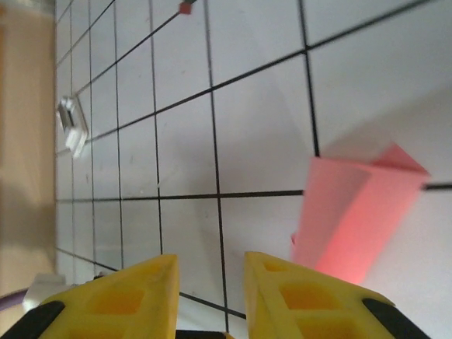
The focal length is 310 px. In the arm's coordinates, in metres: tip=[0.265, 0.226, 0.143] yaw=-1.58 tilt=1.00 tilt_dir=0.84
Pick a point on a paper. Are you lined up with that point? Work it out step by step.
Paper: at (359, 214)
Where the gripper would land if lowered vertically: (380, 230)
Offset right in the picture: about -0.011 m
Offset up in the picture: about 0.009 m
Picture right, in the arm's axes = (cos(yaw), sin(yaw)) = (cos(-1.58), sin(-1.58)) = (-0.009, -1.000)
Picture up, in the arm's axes = (-sin(yaw), cos(yaw)) = (1.000, -0.009)
Move = offset right * picture right + offset up * picture up = -0.011 * (-0.009, -1.000) + 0.009 * (1.000, -0.009) = (0.009, 0.011) m
Goal = tip + move = (0.265, 0.226) + (0.009, 0.011) = (0.274, 0.237) m
Length of the move = sqrt(0.009^2 + 0.011^2) = 0.014 m
Lined up (within 0.02 m)? 0.014 < 0.02, so yes
